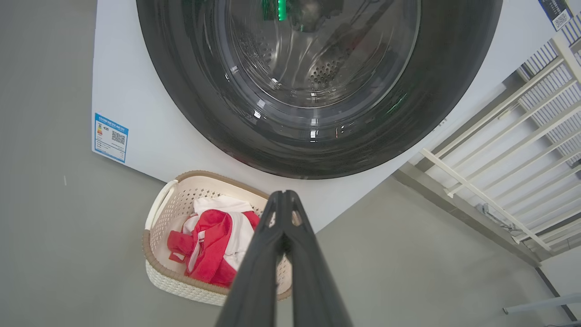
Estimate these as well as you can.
Depth check: which is nearer the camera, the point at 247,64 or the point at 137,208? -> the point at 247,64
Taking 0.7 m as the threshold, is the point at 404,233 beyond it from the camera? -> yes
Quick one: depth of the point at 66,125 (metres)? -> 0.522 m
